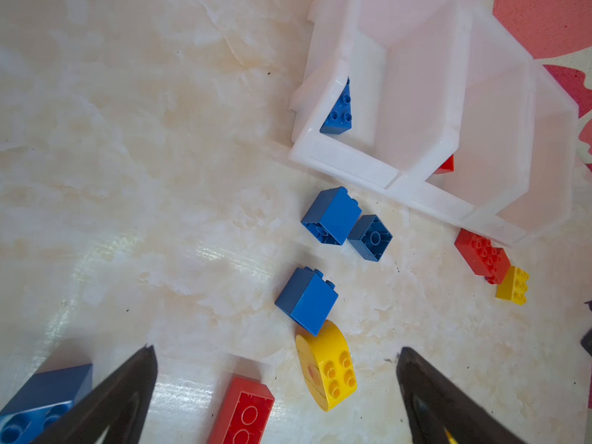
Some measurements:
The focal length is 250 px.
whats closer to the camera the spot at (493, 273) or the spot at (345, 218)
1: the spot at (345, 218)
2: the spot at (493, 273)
1
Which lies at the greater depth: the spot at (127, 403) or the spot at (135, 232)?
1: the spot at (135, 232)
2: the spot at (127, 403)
1
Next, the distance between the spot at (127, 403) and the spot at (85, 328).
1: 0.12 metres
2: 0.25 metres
1
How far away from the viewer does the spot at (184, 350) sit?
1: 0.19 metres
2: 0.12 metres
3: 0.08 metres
1
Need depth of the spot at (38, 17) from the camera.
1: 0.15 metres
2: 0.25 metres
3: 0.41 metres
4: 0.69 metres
1
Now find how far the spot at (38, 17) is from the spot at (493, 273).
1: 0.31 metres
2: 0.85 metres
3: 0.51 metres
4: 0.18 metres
3
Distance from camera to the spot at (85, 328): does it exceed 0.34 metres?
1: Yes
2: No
2
